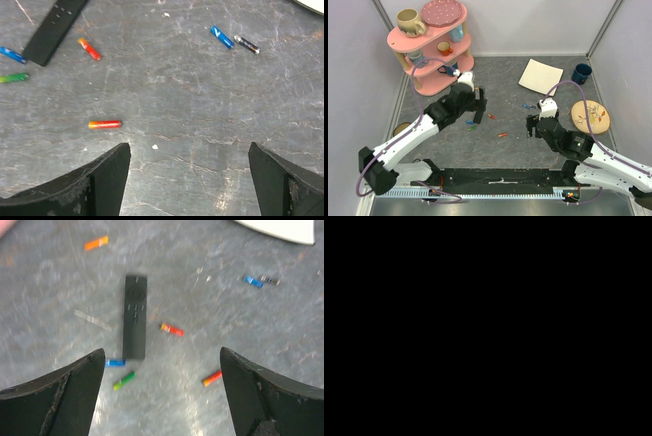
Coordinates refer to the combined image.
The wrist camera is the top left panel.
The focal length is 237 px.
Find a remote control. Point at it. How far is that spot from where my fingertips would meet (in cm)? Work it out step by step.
Where the fingertips would meet: pixel (188, 149), depth ≈ 14.9 cm
Remote control: pixel (59, 20), depth ≈ 35.5 cm
Ahead = object depth - fingertip depth = 35.5 - 14.9 = 20.6 cm
Right of the fingertips ≈ -19.9 cm
Down from the fingertips ≈ -17.0 cm
Total distance = √(ahead² + right² + down²) = √(20.6² + (-19.9)² + (-17.0)²) = 33.3 cm
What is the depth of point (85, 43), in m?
0.347
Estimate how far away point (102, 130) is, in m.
0.334
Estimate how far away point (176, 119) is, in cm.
33.3
